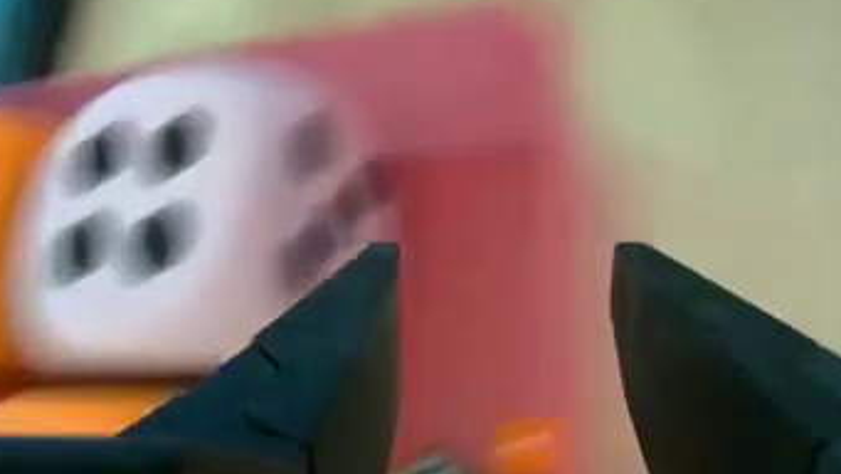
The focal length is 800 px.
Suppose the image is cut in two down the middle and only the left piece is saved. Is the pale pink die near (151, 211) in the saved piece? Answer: yes
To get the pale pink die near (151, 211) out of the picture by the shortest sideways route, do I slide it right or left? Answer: left
